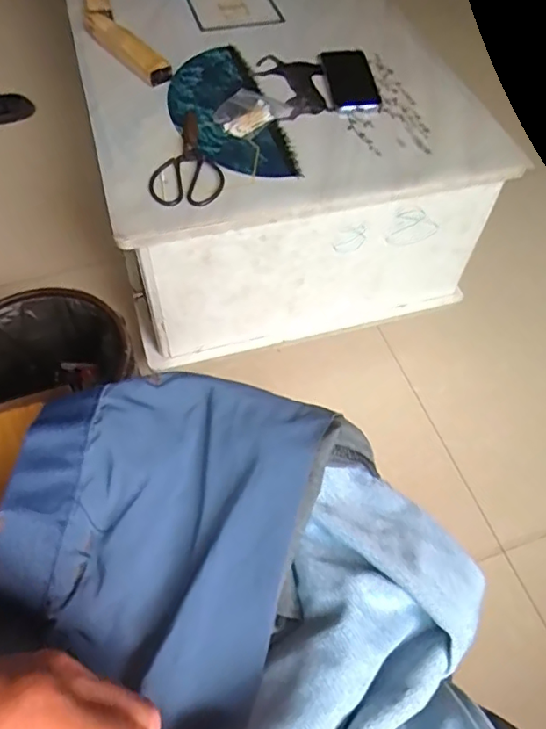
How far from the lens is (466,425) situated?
104.1 cm

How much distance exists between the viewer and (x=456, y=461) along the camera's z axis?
101.3 centimetres

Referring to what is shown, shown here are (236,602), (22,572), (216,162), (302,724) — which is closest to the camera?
(302,724)

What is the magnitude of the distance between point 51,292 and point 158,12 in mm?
615

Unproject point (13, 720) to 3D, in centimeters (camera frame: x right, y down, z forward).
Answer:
(-9.7, 13.3, 20.7)

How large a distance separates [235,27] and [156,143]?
358 mm

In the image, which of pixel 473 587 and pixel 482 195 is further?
pixel 482 195

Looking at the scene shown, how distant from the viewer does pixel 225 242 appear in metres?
0.781

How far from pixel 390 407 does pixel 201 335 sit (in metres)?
0.380

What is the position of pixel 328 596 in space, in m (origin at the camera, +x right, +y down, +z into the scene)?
(0.028, 0.118, 0.282)

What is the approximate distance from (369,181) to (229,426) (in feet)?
1.820

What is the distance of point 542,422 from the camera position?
1043 mm

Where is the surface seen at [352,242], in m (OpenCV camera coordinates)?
(0.122, -0.187, 0.855)

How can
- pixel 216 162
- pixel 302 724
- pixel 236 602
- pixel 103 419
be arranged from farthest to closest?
pixel 216 162 > pixel 103 419 > pixel 236 602 > pixel 302 724

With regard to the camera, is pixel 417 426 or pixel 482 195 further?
pixel 417 426

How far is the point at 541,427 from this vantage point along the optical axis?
3.407ft

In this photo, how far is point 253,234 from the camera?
782 millimetres

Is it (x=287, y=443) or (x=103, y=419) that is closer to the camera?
(x=287, y=443)

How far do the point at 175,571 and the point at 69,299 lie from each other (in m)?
0.590

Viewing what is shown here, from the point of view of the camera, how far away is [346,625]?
0.266 metres

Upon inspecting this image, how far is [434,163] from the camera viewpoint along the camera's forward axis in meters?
0.795

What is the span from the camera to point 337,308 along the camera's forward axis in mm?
983

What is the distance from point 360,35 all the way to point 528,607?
3.281 ft
